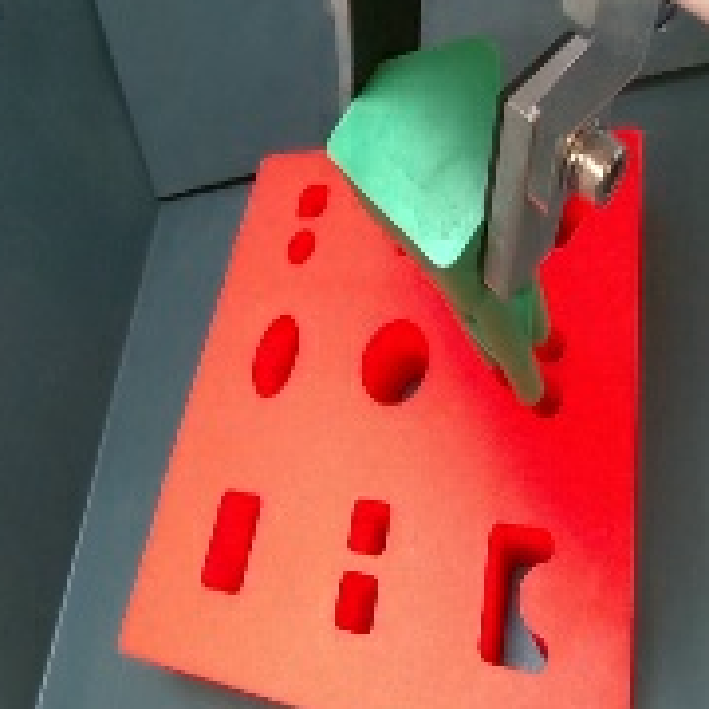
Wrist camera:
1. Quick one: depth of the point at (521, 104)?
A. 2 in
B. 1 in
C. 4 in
C.
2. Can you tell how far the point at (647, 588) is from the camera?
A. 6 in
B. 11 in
B.
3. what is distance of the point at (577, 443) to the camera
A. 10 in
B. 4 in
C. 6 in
A.
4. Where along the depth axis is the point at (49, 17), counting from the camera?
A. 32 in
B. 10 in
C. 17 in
C.
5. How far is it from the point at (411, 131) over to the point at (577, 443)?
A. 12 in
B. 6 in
B.
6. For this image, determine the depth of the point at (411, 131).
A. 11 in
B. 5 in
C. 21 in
B.
